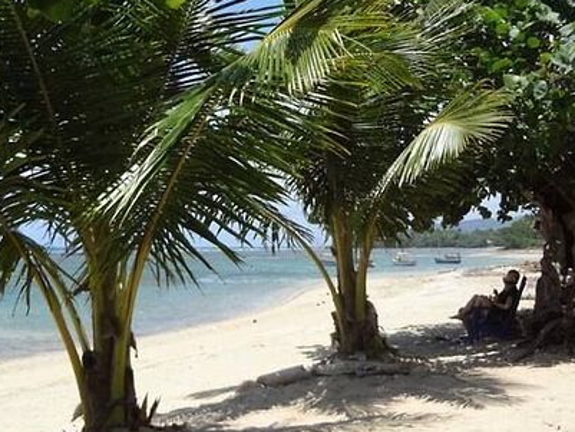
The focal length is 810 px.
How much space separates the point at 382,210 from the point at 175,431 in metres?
3.20

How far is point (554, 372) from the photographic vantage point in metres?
7.22

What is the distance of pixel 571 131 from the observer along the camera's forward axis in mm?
7844

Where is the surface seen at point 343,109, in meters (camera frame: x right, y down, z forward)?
(0.48, -0.91, 6.91)

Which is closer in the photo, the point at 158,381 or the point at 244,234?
the point at 244,234

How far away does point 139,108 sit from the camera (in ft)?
14.8

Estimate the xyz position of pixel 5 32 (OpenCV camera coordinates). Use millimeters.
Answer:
(-1489, -967, 4197)

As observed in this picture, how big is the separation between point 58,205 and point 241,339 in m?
11.4

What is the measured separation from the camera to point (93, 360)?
4755mm

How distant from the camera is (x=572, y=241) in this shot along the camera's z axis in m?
10.1

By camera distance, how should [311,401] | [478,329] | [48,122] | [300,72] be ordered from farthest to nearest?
[478,329], [311,401], [48,122], [300,72]

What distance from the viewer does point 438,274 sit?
38.3 meters

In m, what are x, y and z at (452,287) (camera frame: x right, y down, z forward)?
(5.29, 2.30, 26.07)

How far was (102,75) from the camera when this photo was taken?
4449mm

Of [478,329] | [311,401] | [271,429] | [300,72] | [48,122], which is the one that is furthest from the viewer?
[478,329]

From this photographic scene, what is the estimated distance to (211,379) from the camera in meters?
9.61

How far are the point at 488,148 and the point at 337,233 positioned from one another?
179 cm

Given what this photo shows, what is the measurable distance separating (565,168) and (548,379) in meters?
3.28

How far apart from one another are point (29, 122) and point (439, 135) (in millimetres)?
3209

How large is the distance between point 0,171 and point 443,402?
3.58m

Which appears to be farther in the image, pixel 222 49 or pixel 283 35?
pixel 222 49

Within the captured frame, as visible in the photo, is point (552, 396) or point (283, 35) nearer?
point (283, 35)

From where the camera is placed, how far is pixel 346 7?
4125 mm
